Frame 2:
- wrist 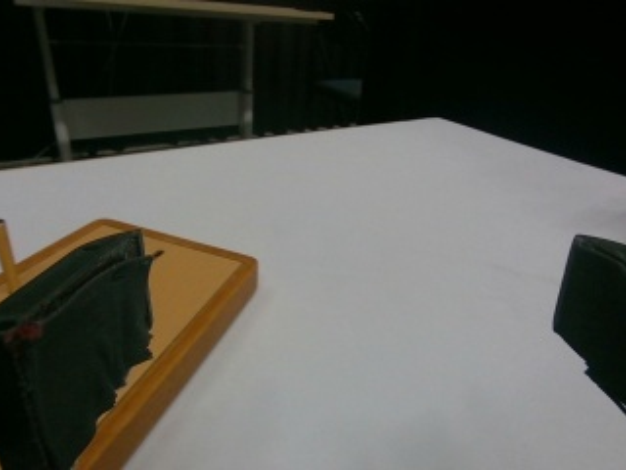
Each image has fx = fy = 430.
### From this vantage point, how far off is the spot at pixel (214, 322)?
~8.5 inches

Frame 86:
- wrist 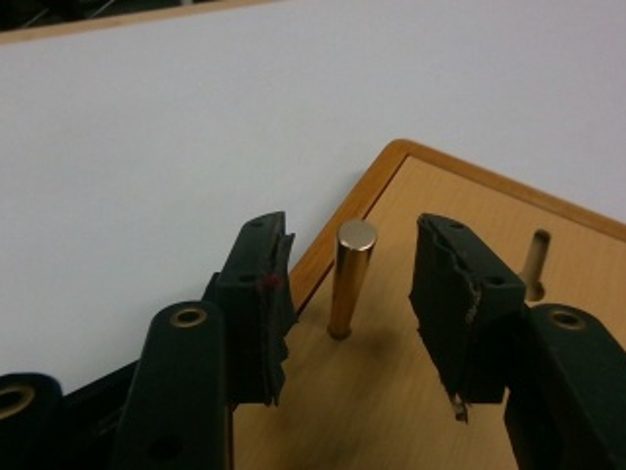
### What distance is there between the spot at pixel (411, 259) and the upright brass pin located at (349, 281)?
~1.6 inches

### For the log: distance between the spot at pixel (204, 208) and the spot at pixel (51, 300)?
~2.4 inches

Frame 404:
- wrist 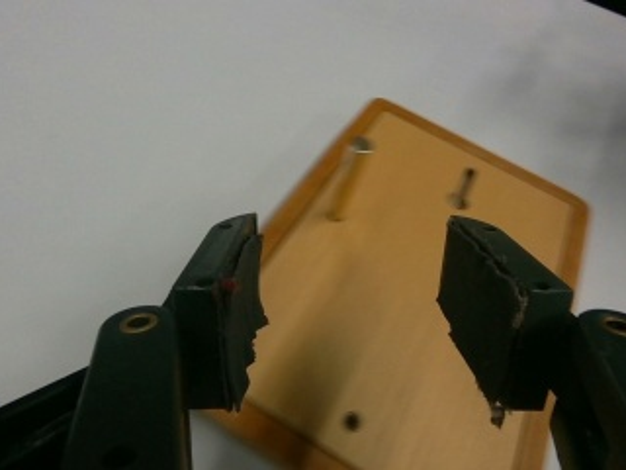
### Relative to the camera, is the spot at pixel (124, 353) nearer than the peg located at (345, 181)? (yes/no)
yes

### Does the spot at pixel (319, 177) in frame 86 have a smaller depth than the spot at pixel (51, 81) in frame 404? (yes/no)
yes

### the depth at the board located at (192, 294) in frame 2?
~9.0 inches

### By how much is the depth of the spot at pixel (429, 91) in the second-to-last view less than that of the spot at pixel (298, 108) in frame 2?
92.3 inches

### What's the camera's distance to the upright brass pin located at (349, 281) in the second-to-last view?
~3.7 inches

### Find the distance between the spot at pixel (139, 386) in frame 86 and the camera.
~2.1 inches

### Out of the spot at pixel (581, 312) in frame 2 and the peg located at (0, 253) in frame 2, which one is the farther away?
the peg located at (0, 253) in frame 2

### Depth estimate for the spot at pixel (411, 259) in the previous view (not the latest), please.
~5.0 inches

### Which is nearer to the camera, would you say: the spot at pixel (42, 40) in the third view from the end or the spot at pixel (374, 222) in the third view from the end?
the spot at pixel (374, 222) in the third view from the end

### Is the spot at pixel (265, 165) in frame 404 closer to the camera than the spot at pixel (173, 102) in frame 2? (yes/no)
yes

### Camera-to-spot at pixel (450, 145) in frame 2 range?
~23.8 inches

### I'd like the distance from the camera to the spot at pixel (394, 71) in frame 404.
~10.9 inches

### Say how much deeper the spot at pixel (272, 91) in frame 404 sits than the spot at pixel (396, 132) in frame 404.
~1.4 inches

